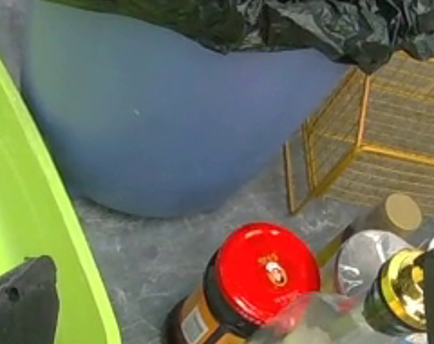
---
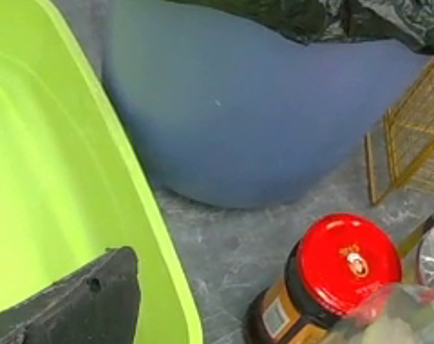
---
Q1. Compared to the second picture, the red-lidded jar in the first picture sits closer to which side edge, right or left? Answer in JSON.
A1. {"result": "left"}

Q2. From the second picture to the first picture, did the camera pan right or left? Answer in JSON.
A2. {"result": "right"}

